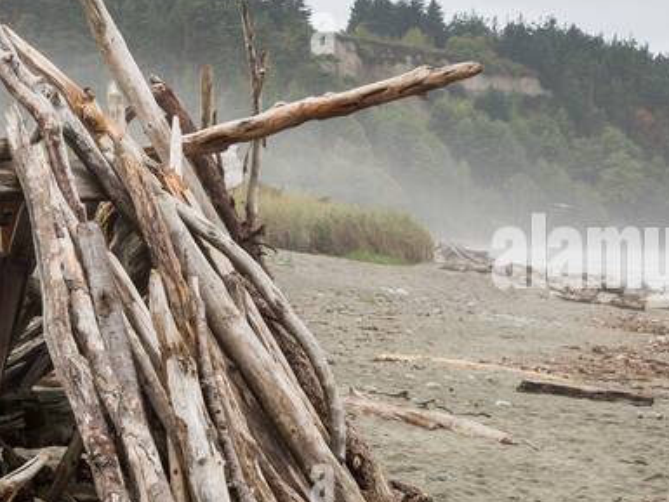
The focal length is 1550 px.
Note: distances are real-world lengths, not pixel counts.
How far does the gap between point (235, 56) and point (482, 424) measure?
65693mm

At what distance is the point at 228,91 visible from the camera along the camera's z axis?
82036 mm

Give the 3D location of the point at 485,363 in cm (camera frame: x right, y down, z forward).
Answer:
(172, 129, 1767)

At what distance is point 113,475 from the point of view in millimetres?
7241

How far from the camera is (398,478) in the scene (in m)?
11.1

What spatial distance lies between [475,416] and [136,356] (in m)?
6.72

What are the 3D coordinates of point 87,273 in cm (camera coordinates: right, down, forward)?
(-117, 12, 780)

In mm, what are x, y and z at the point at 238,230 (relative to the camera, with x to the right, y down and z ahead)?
(-567, -123, 9710)

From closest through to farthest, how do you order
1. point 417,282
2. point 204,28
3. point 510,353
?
point 510,353
point 417,282
point 204,28

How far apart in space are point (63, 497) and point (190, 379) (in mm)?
1219

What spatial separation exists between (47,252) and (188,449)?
3.96 feet

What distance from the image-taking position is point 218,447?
7.67 m

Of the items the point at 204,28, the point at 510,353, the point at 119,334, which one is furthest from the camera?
the point at 204,28

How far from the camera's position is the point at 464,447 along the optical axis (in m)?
12.4

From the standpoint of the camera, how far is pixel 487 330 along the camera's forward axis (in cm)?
2256

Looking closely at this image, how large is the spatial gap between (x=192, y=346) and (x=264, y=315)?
1.10 meters

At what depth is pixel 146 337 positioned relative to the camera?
7.79m

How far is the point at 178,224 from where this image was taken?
830 centimetres

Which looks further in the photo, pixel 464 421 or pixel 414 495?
pixel 464 421

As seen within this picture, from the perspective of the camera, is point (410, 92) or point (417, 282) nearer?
point (410, 92)

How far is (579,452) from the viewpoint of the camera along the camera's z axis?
42.6ft

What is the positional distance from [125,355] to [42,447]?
58.2 inches

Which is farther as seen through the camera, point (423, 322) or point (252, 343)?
point (423, 322)
